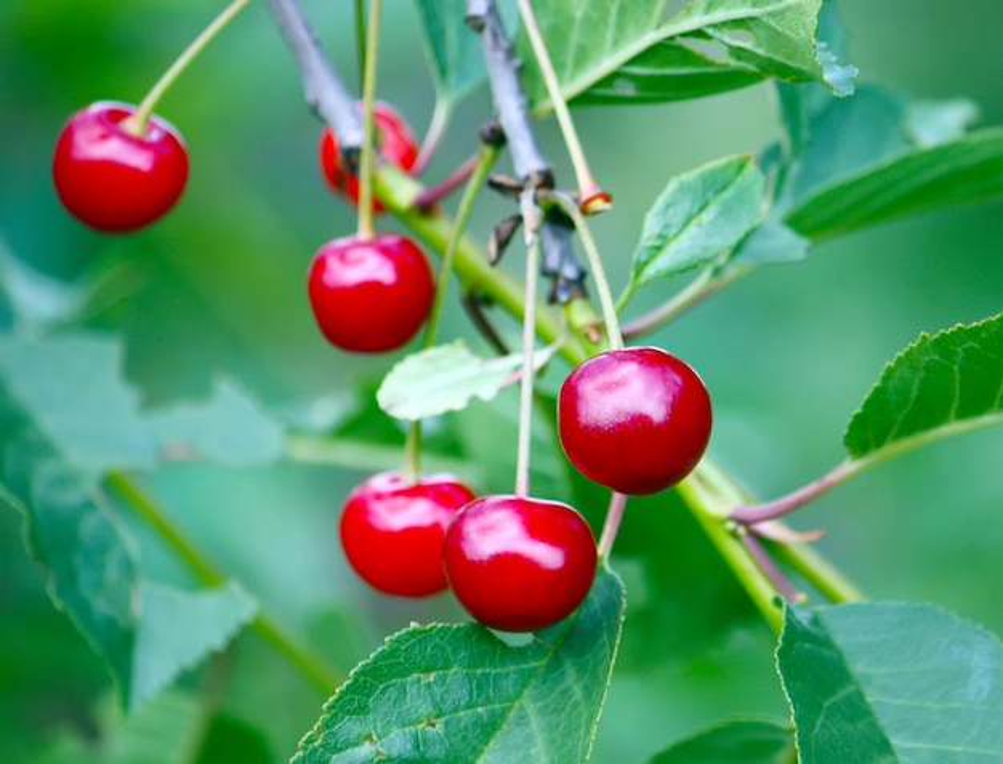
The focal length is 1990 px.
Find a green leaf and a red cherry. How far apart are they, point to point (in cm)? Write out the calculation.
Green leaf: pixel (447, 380), depth: about 28.0 cm
Red cherry: pixel (635, 420), depth: about 24.4 cm
Difference across the image: about 2.4 cm
Depth difference = 28.0 - 24.4 = 3.6 cm
Straight-line distance = sqrt(difference across the image^2 + depth difference^2) = sqrt(2.4^2 + 3.6^2) = 4.3 cm
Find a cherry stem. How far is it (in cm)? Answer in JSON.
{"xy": [443, 285], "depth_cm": 29.5}
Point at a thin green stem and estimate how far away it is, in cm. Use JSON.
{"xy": [526, 365], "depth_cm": 26.5}
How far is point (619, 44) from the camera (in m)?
0.295
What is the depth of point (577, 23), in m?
0.298
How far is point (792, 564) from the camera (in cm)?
30.9
